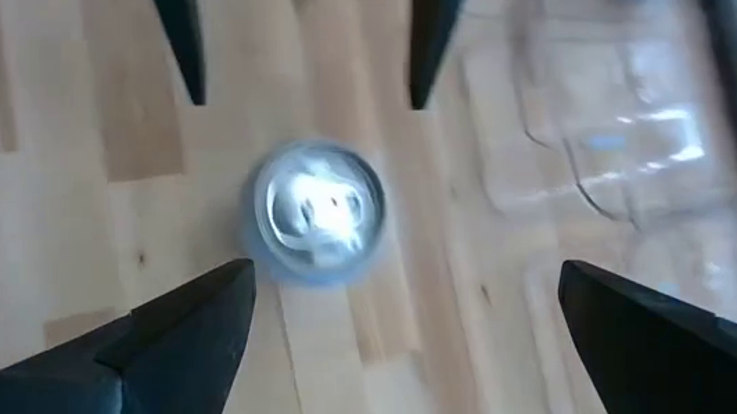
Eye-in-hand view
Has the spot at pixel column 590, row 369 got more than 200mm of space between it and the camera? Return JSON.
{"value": false}

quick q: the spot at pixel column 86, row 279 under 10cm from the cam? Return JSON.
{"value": false}

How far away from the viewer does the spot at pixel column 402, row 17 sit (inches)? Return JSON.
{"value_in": 13.5}

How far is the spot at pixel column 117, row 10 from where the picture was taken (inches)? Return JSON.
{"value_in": 11.2}

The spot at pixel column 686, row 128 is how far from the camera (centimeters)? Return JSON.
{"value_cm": 41.0}

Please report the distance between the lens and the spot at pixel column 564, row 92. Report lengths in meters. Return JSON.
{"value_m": 0.377}

